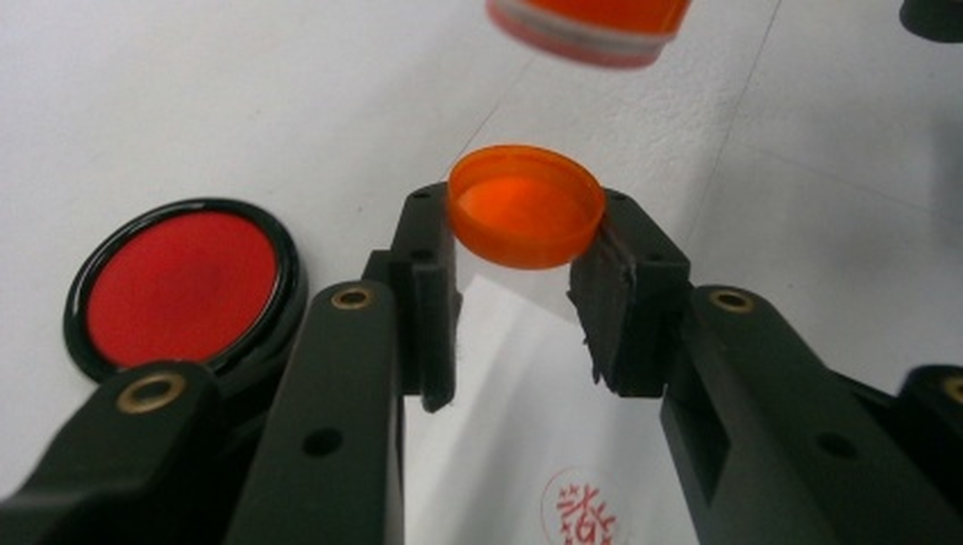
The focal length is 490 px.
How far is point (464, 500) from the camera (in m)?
0.132
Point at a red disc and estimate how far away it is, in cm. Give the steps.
Location: (182, 289)
Endpoints: (92, 294), (273, 282)
Apparent size = √((273 - 92)² + (294 - 282)²) = 181 px
True size ≈ 5.5 cm
Depth = focal length × true size / apparent size = 490 × 5.5 / 181 = 14.9 cm
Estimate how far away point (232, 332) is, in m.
0.143
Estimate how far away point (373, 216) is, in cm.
18.1
